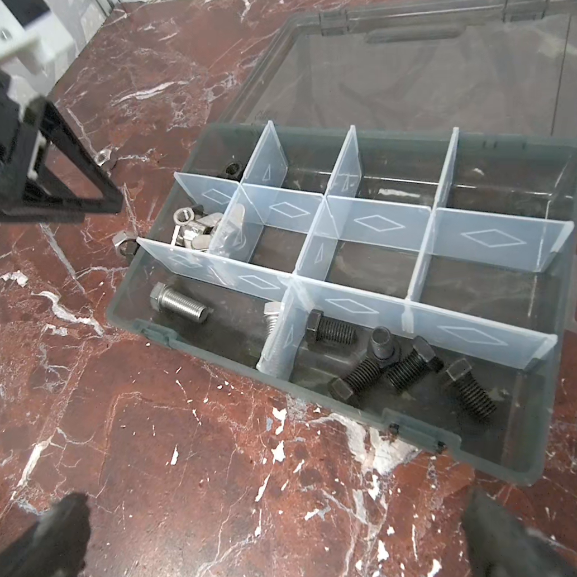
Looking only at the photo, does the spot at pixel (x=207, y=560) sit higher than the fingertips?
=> No.
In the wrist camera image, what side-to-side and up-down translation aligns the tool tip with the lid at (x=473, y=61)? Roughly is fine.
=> Shift 190 mm to the right and 111 mm up.
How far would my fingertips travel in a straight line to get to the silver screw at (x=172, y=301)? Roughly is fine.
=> The gap is 250 mm.
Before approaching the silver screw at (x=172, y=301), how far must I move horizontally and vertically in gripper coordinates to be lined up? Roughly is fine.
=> The alignment correction needed for the silver screw at (x=172, y=301) in the tool frame is 82 mm to the left and 63 mm down.
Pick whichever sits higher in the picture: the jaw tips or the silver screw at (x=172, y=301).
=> The silver screw at (x=172, y=301) is higher in the picture.
